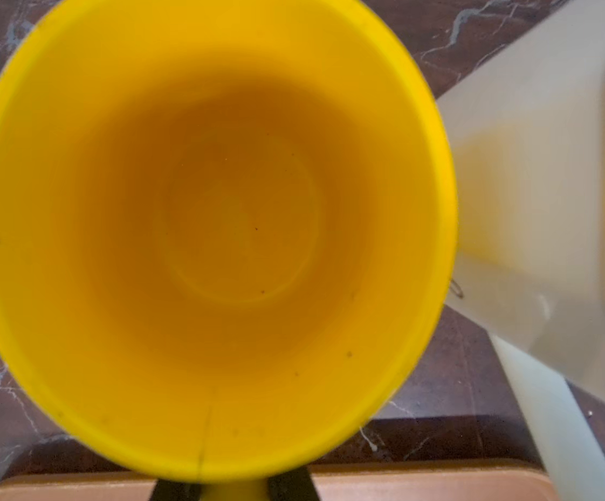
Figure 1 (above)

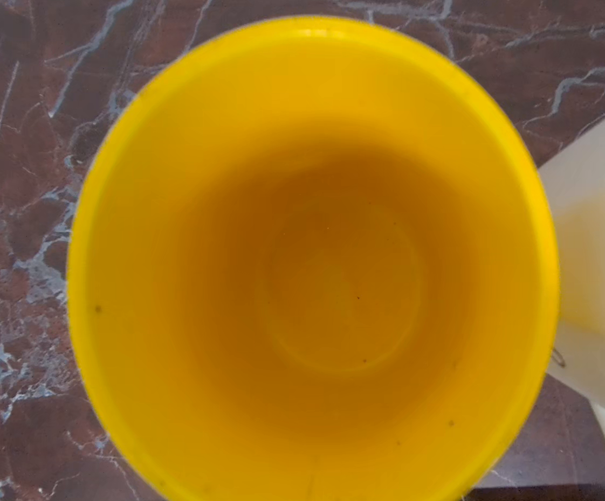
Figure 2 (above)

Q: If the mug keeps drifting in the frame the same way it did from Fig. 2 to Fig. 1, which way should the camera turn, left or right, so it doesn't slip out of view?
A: left
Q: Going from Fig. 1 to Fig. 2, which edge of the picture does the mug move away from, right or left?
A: left
